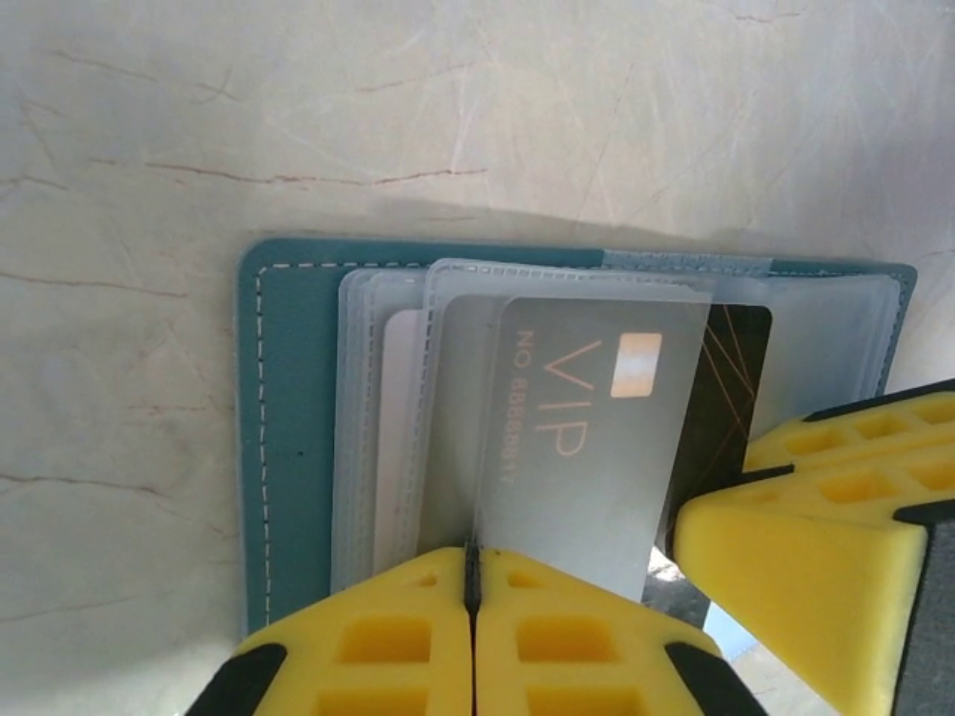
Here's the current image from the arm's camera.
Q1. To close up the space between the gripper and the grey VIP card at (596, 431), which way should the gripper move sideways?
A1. Right.

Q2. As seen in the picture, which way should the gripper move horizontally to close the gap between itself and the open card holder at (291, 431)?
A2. Left.

